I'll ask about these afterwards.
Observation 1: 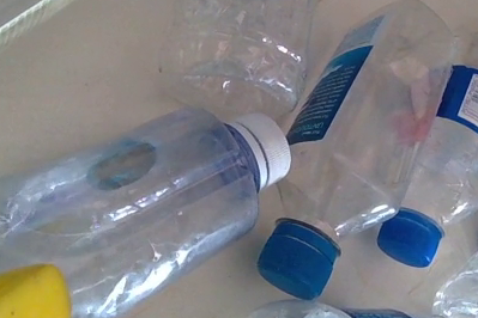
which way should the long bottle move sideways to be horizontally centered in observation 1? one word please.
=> Left
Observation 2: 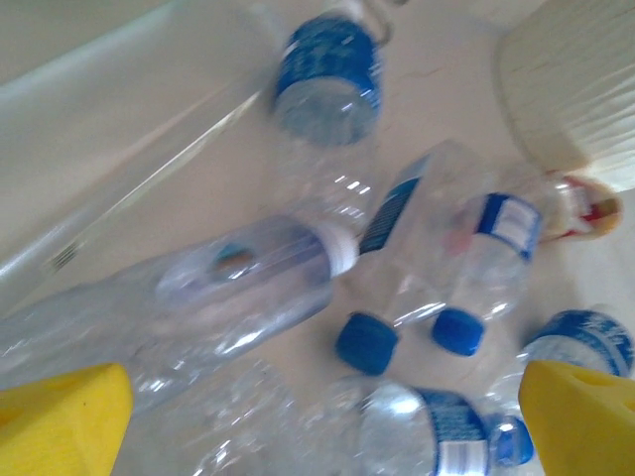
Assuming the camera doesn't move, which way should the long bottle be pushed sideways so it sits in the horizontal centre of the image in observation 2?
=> Right
